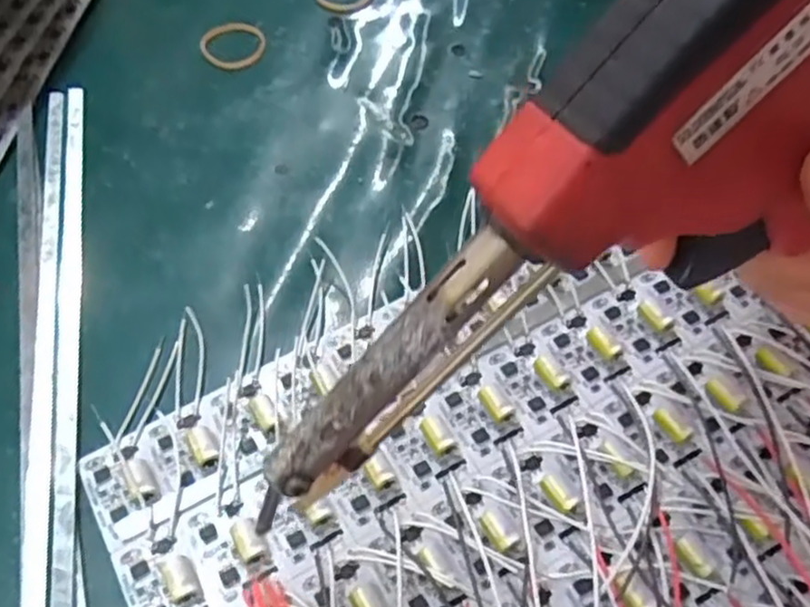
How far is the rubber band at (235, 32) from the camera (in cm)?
34.7
